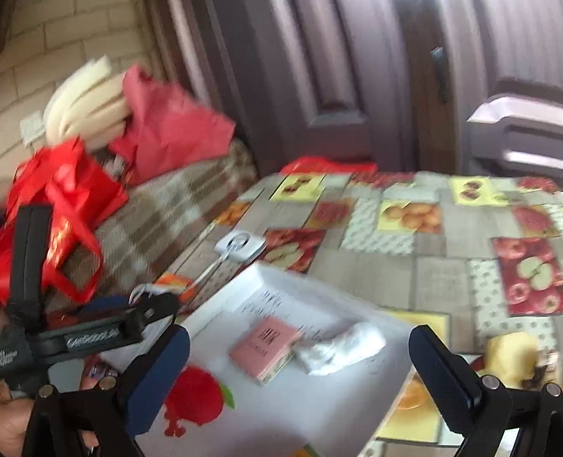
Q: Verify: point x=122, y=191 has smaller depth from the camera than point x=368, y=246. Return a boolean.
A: False
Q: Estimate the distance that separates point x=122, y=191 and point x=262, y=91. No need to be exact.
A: About 23 inches
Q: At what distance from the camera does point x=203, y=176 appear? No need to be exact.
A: About 26 inches
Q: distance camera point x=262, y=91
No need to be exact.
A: About 33 inches
